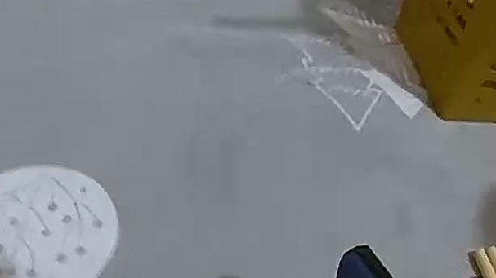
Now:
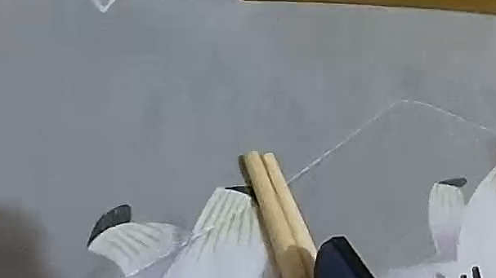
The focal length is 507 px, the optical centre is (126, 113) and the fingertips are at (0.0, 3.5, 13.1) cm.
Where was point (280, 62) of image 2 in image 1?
[478, 174]
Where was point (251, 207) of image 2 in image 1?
out of view
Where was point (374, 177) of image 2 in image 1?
out of view
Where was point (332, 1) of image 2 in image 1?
out of view
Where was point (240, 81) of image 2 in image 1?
[456, 192]
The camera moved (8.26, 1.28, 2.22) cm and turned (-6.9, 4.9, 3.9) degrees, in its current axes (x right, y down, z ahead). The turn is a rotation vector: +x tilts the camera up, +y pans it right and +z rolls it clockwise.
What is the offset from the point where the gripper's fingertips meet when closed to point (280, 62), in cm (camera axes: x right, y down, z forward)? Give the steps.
Match in image 1: (478, 174)
Lens distortion: too large to triangulate
Depth by eye ≈ 16.4 cm
Right of the camera ≈ 5.2 cm
Down from the camera ≈ -1.7 cm
Offset = (right, down, depth) - fingertips = (5.2, -1.7, 16.4) - (0.0, 3.5, 13.1) = (5.2, -5.2, 3.3) cm
Between the fingers? no
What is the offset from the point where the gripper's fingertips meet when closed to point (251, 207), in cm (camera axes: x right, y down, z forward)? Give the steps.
Match in image 1: out of view, so can't triangulate
Depth by eye ≈ 13.1 cm
Right of the camera = (x - centre x) × depth / focal length = (251 - 126) × 13.1 / 507 = 3.2 cm
Down from the camera = (y - centre y) × depth / focal length = (207 - 113) × 13.1 / 507 = 2.4 cm
Offset = (right, down, depth) - fingertips = (3.2, 2.4, 13.1) - (0.0, 3.5, 13.1) = (3.2, -1.1, 0.0) cm
Between the fingers? maybe
